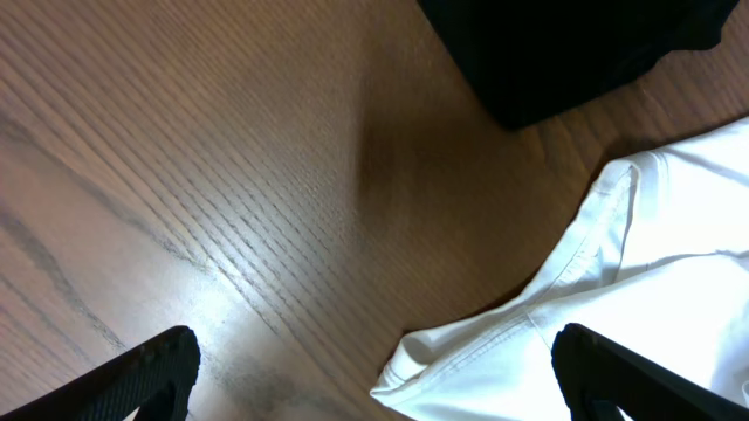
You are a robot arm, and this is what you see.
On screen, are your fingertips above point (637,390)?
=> Yes.
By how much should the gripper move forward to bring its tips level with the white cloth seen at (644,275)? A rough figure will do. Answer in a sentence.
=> Looking down the gripper's axis, the fingertips are behind the white cloth by 11 cm.
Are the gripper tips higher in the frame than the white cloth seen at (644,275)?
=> No.
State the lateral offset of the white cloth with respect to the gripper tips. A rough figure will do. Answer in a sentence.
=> Seen from the wrist camera, the white cloth is offset from the fingertips by 16 cm right.
